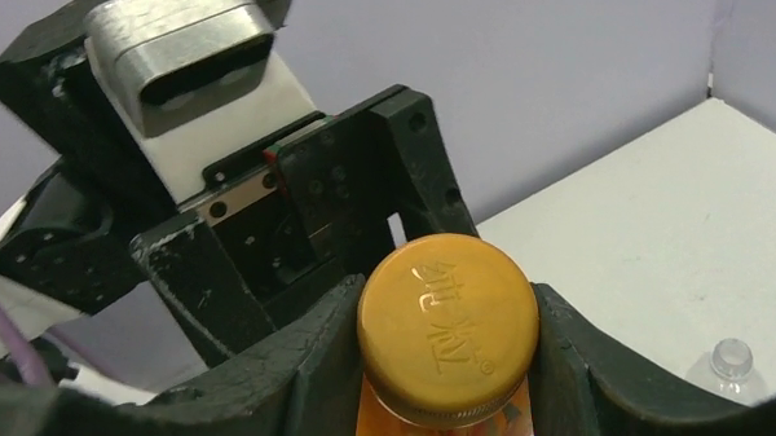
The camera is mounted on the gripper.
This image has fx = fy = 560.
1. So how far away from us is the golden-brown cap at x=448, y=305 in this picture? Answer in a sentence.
Relative to the camera, the golden-brown cap at x=448, y=305 sits at a depth of 12.0 cm.
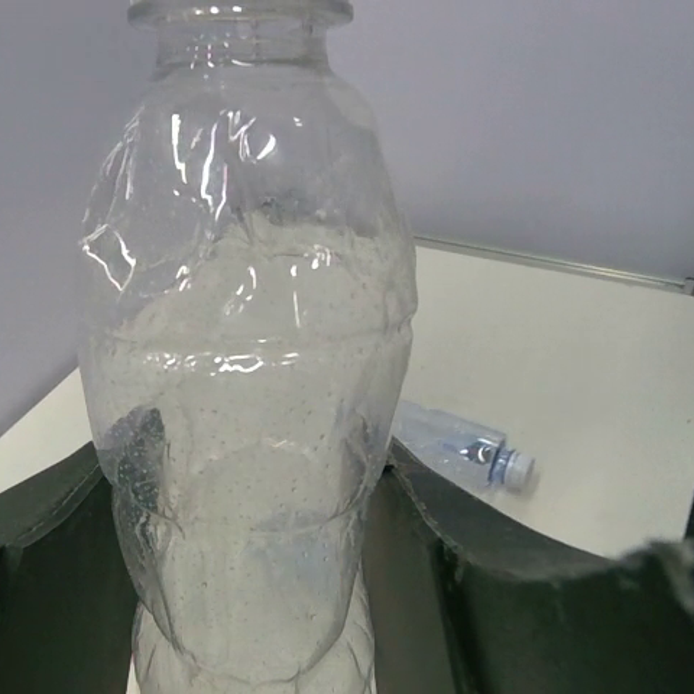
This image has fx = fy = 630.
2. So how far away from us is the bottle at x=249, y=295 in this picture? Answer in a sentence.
Relative to the camera, the bottle at x=249, y=295 sits at a depth of 7.8 cm.
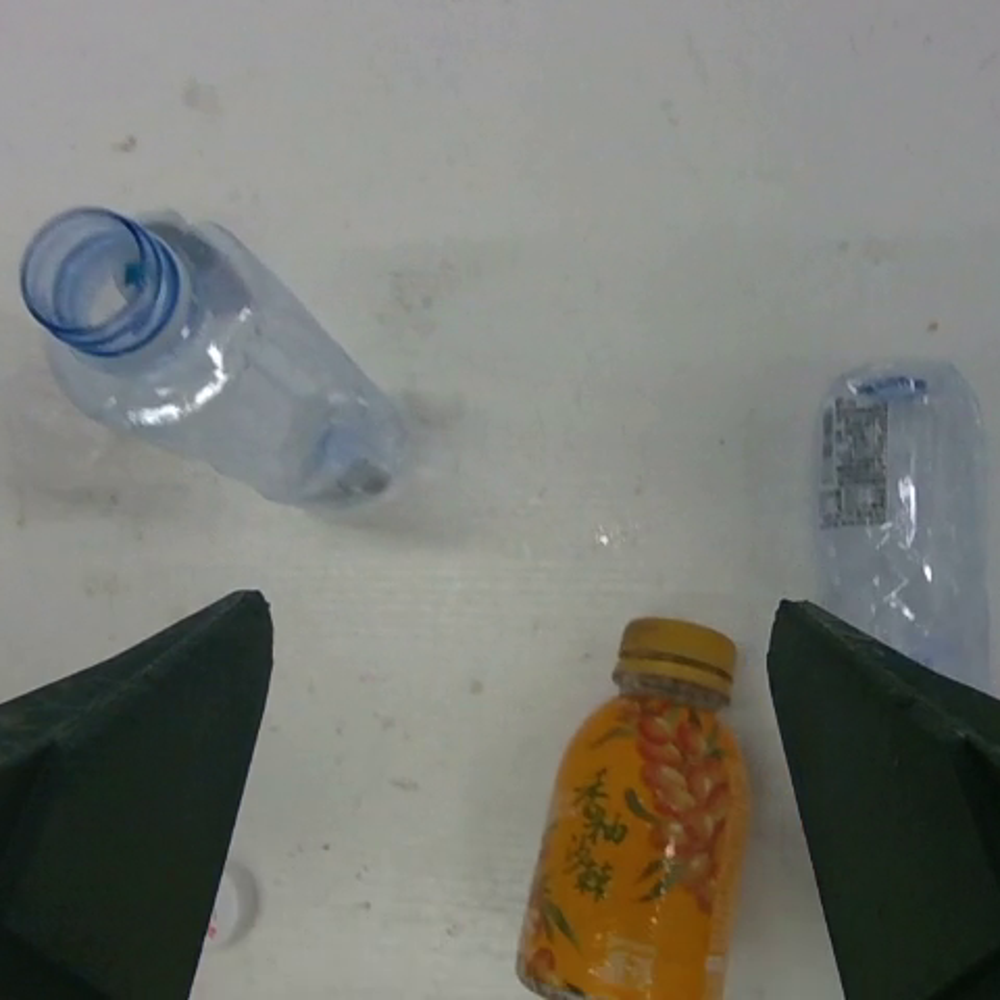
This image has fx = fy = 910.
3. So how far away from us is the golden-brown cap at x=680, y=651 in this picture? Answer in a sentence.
Relative to the camera, the golden-brown cap at x=680, y=651 sits at a depth of 29.6 cm.
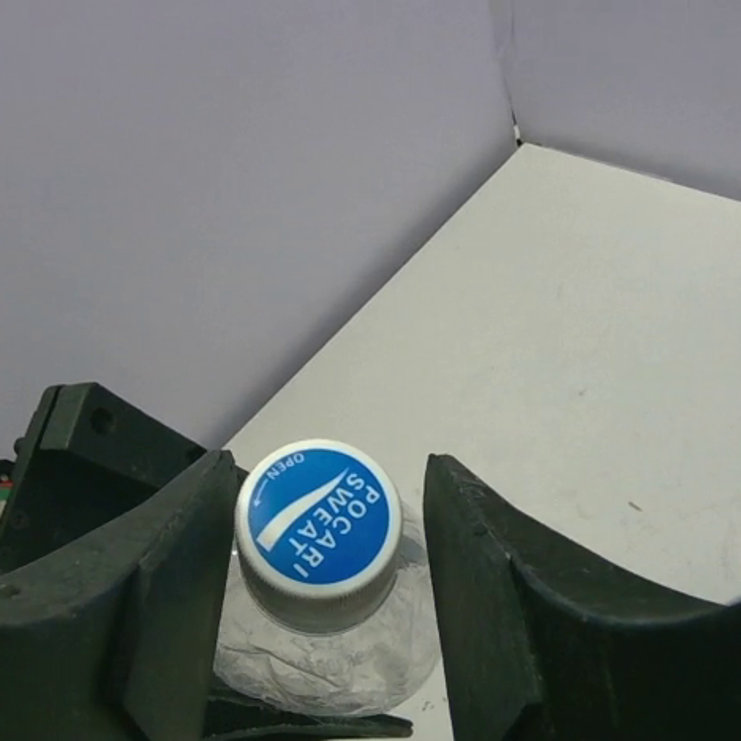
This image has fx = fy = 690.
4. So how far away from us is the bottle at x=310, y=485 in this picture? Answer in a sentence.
Relative to the camera, the bottle at x=310, y=485 sits at a depth of 12.0 cm.
